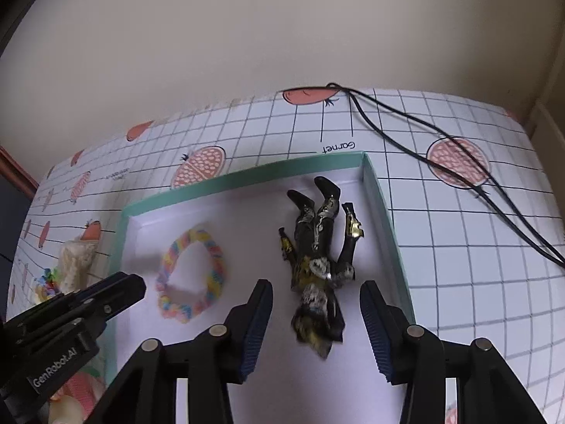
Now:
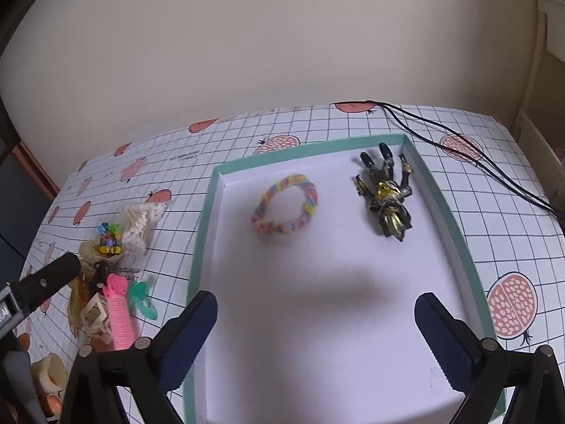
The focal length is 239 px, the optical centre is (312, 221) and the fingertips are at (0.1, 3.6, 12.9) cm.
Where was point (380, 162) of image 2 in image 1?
[318, 208]
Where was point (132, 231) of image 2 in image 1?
[65, 282]
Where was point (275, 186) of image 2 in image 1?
[176, 244]
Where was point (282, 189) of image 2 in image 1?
[185, 248]
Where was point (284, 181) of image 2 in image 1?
[186, 237]
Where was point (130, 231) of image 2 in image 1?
[64, 282]
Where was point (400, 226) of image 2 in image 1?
[322, 344]
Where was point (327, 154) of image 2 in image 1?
[254, 185]
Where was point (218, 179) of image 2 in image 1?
[128, 223]
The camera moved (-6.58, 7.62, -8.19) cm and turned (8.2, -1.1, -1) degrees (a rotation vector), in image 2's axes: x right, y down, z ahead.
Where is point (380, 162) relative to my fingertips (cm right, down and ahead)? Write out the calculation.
Match in image 1: (318, 208)
Lens distortion: small
Corrected for the turn = (318, 208) rotated by (-8.2, 1.1, 1) degrees = (323, 242)
Disparity in y = 242 − 162 = 80 px
Pixels from centre = 242 − 221 = 21 px
Depth = (focal length × move down − pixels from centre × move ahead) ÷ disparity = (239 × 7.62 − 21 × (-8.19)) ÷ 80 = (1821.18 − (-171.99)) ÷ 80 = 1993.17 ÷ 80 = 24.9 cm
Right of the camera ≈ 7.4 cm
Down from the camera ≈ -6.5 cm
From the fingertips = (right, down, depth) − fingertips = (7.4, -6.5, 24.9) − (0.1, 3.6, 12.9) = (7.3, -10.1, 12.0) cm
Would closing now pinch that exact spot? no
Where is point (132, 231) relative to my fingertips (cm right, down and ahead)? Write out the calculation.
Match in image 1: (65, 282)
Lens distortion: too large to triangulate
Estimated depth ≈ 23.0 cm
Right of the camera ≈ -22.0 cm
Down from the camera ≈ 1.2 cm
From the fingertips = (right, down, depth) − fingertips = (-22.0, 1.2, 23.0) − (0.1, 3.6, 12.9) = (-22.1, -2.4, 10.1) cm
Would closing now pinch that exact spot? no
